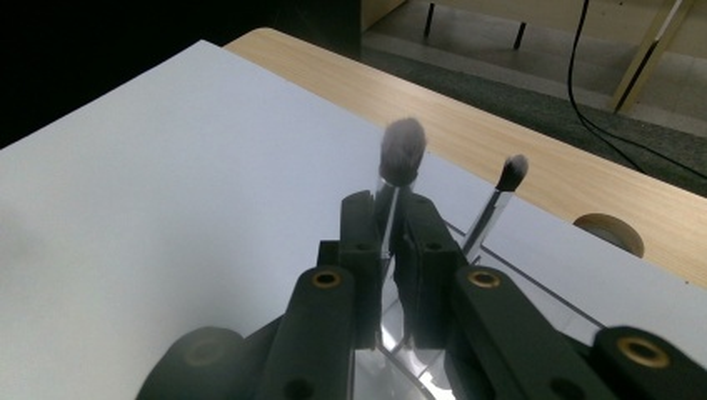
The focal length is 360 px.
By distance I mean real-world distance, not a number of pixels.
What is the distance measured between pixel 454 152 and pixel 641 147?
1204 mm

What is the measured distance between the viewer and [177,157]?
364mm

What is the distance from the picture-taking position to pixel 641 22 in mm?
1056

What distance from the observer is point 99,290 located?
0.277 meters

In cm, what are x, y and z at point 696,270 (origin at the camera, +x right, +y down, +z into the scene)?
(24.3, 5.1, 25.4)

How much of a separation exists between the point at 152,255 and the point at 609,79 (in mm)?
1693

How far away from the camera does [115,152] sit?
0.380 metres

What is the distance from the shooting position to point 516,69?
59.57 inches

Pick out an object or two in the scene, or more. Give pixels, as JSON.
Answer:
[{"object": "box", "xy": [532, 289]}]

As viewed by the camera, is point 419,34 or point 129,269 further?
point 419,34

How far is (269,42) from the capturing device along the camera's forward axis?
0.538 meters

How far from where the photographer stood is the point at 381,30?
1.841m

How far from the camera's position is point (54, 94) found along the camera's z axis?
0.746m

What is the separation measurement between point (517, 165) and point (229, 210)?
0.249m

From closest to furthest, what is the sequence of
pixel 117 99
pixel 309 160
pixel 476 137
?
pixel 309 160
pixel 476 137
pixel 117 99

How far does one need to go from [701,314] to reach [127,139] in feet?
1.662

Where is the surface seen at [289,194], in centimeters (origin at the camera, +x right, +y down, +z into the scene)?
(-5.5, -0.4, 31.7)

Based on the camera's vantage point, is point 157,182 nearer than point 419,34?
Yes
